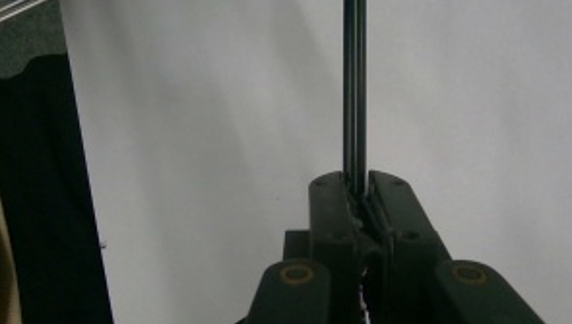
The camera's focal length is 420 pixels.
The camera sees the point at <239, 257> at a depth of 197 millimeters.
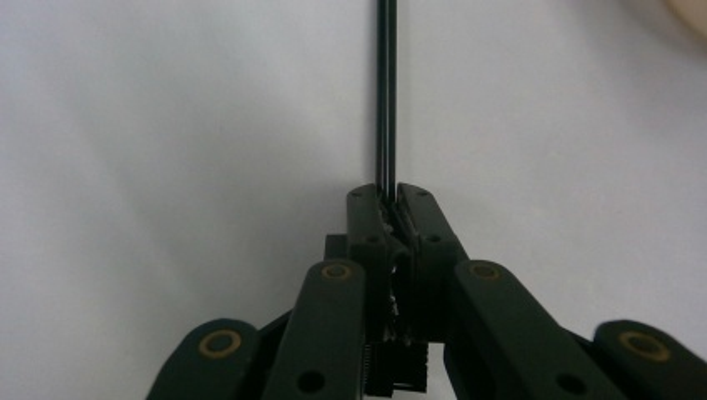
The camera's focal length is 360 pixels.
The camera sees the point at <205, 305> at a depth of 118 millimeters.
